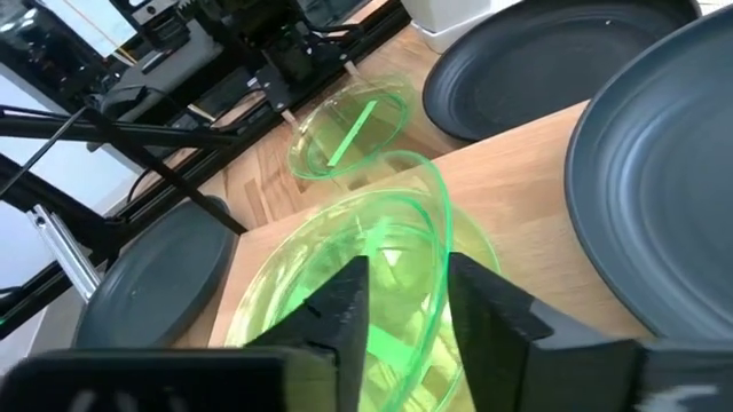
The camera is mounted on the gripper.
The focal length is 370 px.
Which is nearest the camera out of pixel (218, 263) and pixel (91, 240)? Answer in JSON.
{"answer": "pixel (218, 263)"}
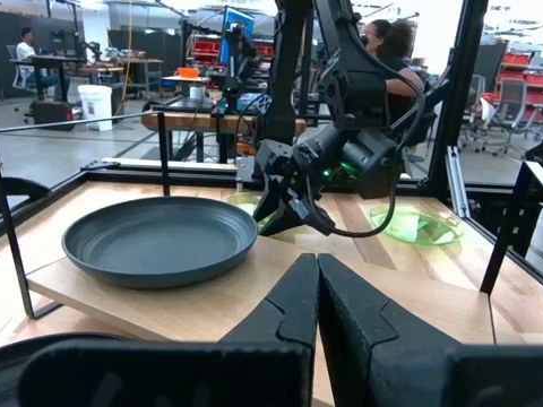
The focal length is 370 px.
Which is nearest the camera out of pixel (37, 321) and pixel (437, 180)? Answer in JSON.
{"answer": "pixel (37, 321)"}
